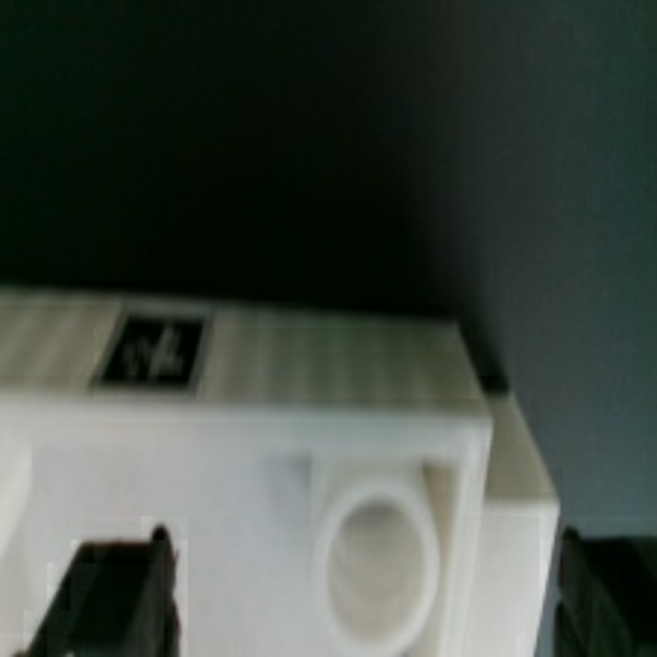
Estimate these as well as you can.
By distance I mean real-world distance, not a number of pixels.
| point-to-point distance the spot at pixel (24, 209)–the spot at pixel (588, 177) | 6 inches. |
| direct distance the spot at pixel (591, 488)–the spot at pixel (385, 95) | 4 inches. |
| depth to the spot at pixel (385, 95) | 5 inches. |
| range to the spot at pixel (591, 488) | 6 inches. |
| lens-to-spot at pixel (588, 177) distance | 5 inches. |
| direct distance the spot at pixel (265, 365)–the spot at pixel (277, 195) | 1 inch. |
